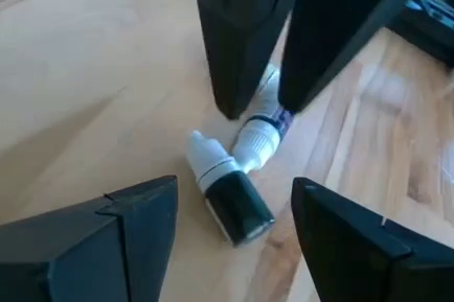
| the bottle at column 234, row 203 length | 2 inches |
